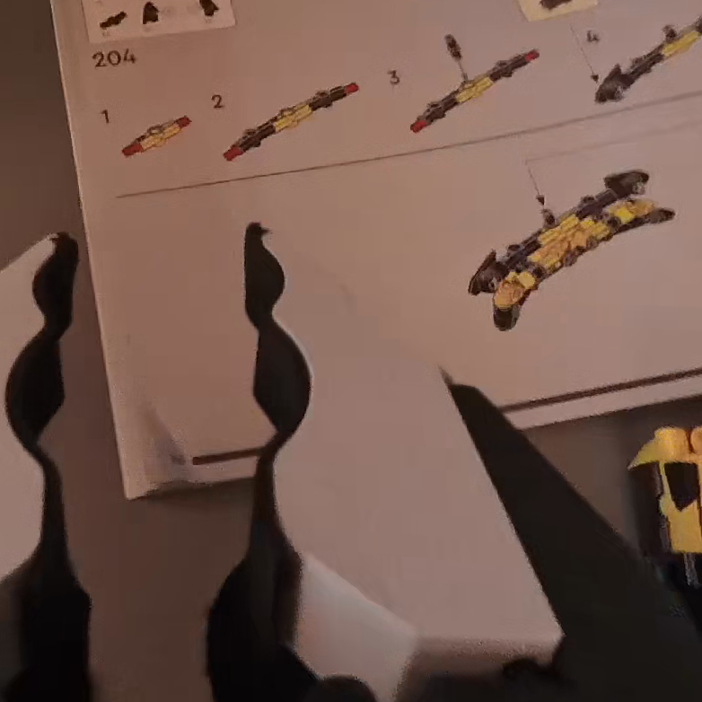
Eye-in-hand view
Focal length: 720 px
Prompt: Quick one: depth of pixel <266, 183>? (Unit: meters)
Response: 0.239 m.

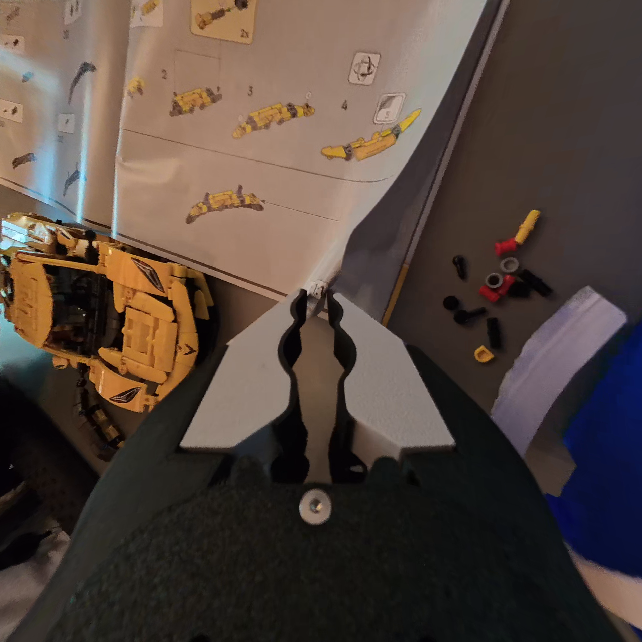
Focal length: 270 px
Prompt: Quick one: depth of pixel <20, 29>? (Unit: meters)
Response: 0.289 m.

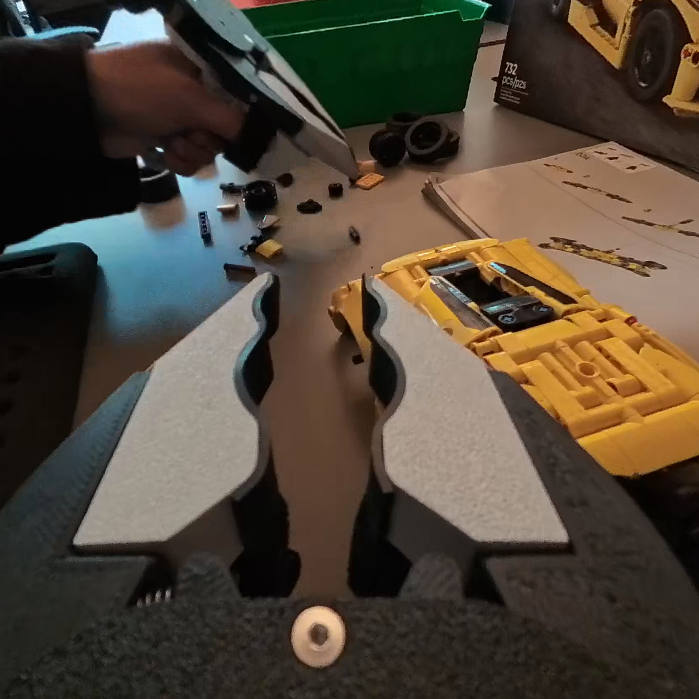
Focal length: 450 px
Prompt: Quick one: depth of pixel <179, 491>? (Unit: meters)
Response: 0.070 m.

